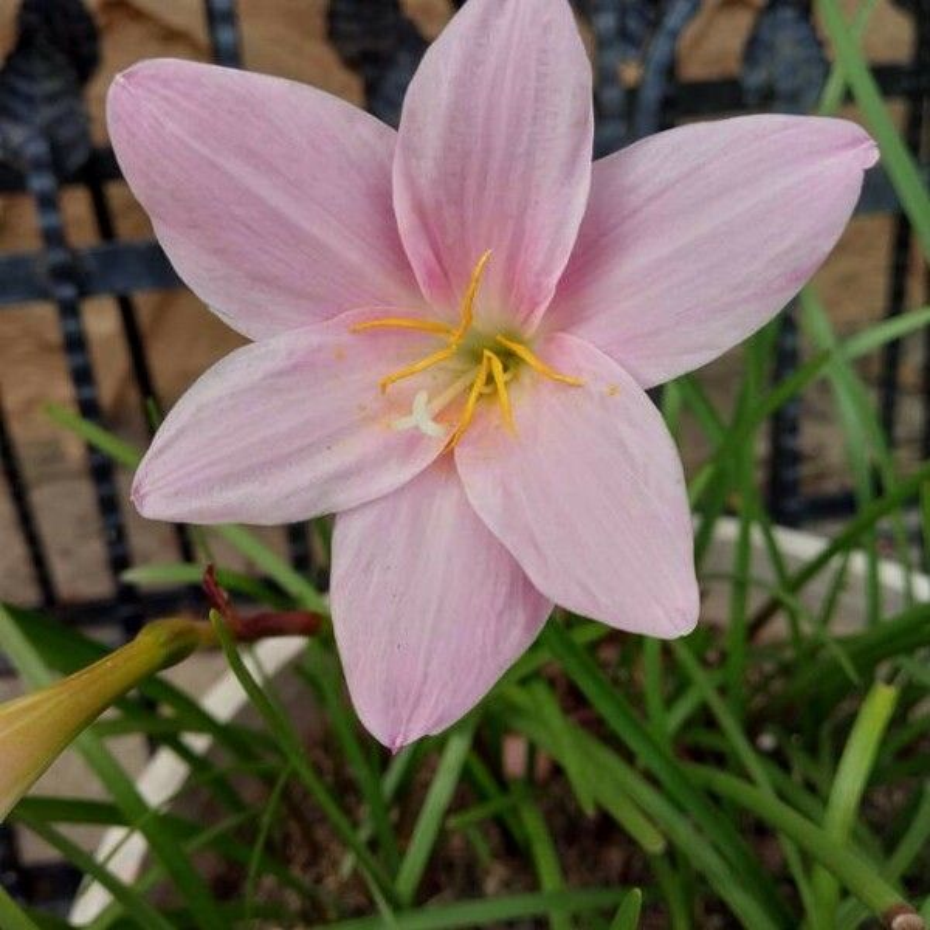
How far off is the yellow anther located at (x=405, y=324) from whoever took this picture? 0.208 m
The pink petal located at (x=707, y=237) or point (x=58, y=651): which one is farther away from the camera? Point (x=58, y=651)
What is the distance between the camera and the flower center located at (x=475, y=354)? 0.218 m
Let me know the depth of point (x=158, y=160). 0.197 m
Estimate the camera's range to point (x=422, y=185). 0.202 m
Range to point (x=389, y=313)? 0.209 m
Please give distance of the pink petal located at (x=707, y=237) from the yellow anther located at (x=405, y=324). 0.035 m
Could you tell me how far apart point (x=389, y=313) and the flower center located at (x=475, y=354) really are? 0.013 m
